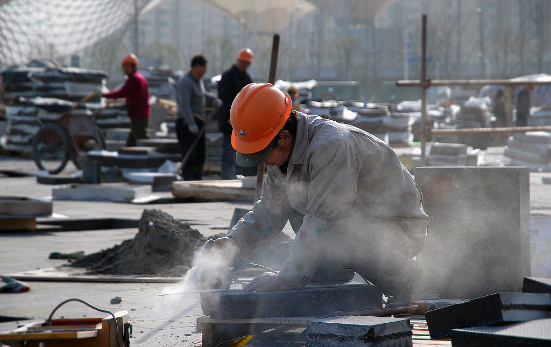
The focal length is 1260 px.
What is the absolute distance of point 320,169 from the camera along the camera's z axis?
556cm

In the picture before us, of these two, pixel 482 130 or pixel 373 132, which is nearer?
pixel 482 130

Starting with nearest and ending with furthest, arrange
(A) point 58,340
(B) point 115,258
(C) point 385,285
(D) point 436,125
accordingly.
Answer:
(A) point 58,340 → (C) point 385,285 → (B) point 115,258 → (D) point 436,125

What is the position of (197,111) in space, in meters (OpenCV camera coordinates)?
(-1.21, -0.95, 19.53)

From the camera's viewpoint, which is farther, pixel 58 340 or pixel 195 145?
pixel 195 145

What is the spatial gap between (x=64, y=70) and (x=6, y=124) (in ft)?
34.2

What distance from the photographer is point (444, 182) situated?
7102 mm

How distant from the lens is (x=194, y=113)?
64.1 ft

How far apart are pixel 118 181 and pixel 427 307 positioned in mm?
15929

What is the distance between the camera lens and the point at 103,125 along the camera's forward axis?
31.5 m

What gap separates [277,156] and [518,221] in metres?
1.68

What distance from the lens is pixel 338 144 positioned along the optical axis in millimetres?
5578

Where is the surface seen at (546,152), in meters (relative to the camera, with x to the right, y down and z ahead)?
(5.23, -0.41, 24.37)

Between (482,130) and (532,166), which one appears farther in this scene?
(532,166)

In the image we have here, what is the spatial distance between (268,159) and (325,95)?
146 feet

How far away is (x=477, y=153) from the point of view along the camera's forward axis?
22.3 m

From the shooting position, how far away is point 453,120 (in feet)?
156

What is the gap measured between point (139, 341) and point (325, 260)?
0.96m

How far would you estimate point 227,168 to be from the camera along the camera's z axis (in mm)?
18328

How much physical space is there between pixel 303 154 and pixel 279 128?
0.55 feet

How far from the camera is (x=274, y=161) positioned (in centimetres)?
590

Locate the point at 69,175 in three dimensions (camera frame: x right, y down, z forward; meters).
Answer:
(-3.98, 0.04, 24.33)

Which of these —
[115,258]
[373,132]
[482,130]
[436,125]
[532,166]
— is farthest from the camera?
[436,125]
